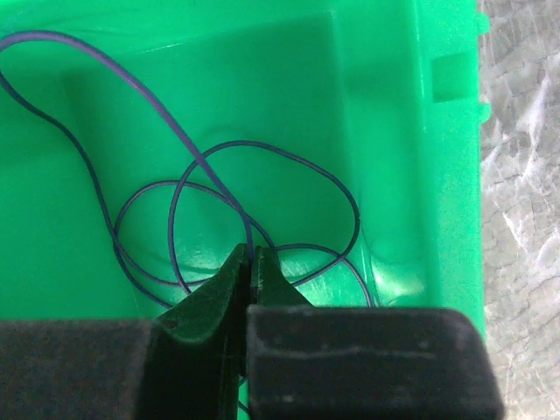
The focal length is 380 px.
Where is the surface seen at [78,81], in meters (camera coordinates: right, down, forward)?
(-0.071, -0.045, 0.131)

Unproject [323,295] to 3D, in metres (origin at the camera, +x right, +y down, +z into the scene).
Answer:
(0.018, 0.036, 0.159)

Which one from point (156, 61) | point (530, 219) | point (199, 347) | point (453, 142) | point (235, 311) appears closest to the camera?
point (199, 347)

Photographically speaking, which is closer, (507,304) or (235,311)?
(235,311)

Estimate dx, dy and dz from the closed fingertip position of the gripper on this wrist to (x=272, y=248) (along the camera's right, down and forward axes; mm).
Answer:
(7, -3, 2)

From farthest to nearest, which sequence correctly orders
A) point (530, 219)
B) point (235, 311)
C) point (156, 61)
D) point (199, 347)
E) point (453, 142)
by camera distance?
point (530, 219), point (156, 61), point (235, 311), point (453, 142), point (199, 347)

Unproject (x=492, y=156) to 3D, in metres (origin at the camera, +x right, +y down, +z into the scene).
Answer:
(0.080, -0.020, 0.145)

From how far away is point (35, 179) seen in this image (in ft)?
0.360

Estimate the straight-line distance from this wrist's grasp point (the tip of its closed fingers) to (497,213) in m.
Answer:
0.097

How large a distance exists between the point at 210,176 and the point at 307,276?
5.6 centimetres

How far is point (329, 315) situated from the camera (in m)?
0.034

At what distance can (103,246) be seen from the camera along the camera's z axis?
141 millimetres

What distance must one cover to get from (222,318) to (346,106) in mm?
90

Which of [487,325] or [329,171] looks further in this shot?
[487,325]

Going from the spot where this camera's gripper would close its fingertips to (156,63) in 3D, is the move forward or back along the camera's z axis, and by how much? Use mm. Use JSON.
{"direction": "back", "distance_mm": 18}

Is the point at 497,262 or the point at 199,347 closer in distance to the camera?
the point at 199,347

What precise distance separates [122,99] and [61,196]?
4.0 cm

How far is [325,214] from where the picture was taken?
0.487 ft

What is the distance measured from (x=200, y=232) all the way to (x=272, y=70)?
6.7 centimetres

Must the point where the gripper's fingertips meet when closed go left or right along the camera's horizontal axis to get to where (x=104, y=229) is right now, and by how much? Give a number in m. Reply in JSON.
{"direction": "left", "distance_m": 0.057}

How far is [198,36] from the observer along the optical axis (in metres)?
0.127

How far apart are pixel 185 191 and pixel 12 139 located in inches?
2.29

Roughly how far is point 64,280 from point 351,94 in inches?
4.37

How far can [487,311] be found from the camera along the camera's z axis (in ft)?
0.542

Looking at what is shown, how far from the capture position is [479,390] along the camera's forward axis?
1.20 inches

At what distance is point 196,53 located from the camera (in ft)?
0.425

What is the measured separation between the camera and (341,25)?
0.125m
